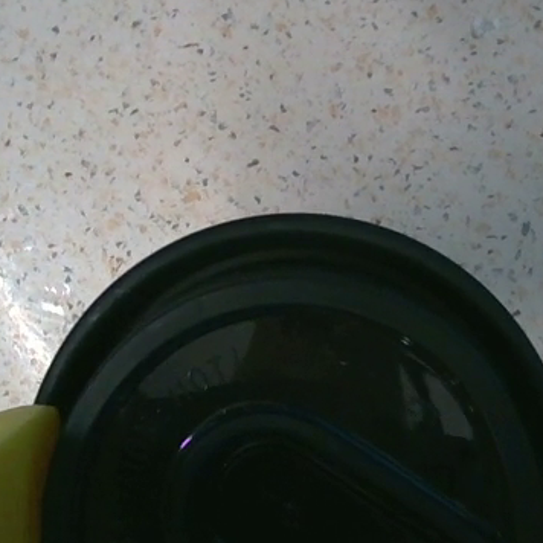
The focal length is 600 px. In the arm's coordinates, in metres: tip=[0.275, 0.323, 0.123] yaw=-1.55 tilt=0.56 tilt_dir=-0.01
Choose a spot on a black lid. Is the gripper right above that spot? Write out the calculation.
Black lid: pixel (298, 394)
Spot straight below the gripper: (323, 435)
Offset right in the picture ≈ -0.004 m
Offset up in the picture ≈ 0.008 m
Picture right, in the arm's axes = (cos(yaw), sin(yaw)) = (cos(-1.55), sin(-1.55)) = (0.021, -1.000)
Picture up, in the arm's axes = (-sin(yaw), cos(yaw)) = (1.000, 0.021)
Move = offset right · picture right + offset up · picture up = -0.004 · (0.021, -1.000) + 0.008 · (1.000, 0.021) = (0.008, 0.004) m
Goal = tip + move = (0.275, 0.323) + (0.008, 0.004) = (0.283, 0.327) m
Length of the move = √(0.008² + 0.004²) = 0.009 m
Lined up (within 0.02 m)? 0.009 < 0.02, so yes
